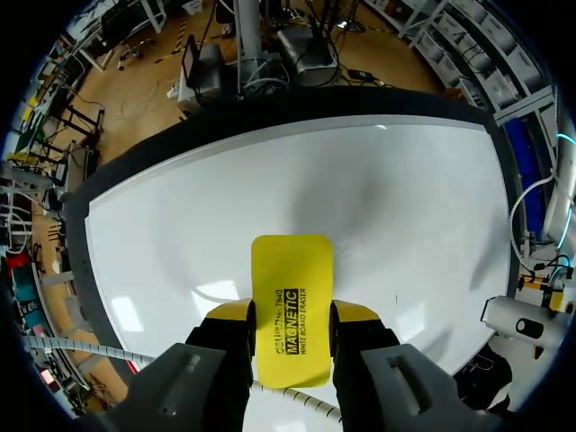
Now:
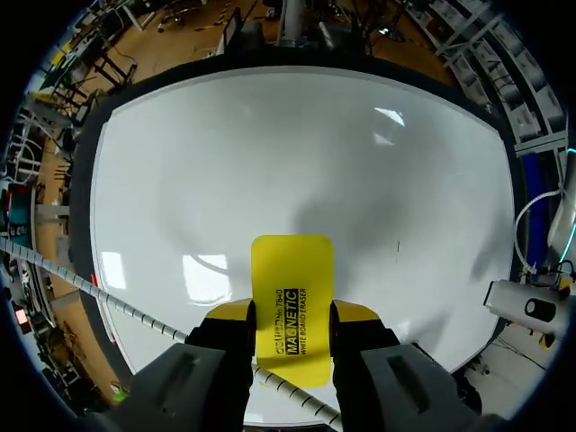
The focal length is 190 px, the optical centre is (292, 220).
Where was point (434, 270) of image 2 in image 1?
[432, 302]
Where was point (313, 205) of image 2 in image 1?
hidden
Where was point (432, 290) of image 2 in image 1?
[432, 317]
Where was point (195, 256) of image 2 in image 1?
hidden
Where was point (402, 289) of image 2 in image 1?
[404, 327]
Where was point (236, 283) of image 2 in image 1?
hidden
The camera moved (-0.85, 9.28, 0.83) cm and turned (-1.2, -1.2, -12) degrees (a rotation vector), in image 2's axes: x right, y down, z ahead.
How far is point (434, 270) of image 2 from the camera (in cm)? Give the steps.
Same point in image 1: (432, 302)
Lens distortion: too large to triangulate
Depth by eye: about 20.0 cm
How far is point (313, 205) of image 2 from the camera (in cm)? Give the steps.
Same point in image 1: hidden, so can't triangulate
Depth by eye: about 19.2 cm
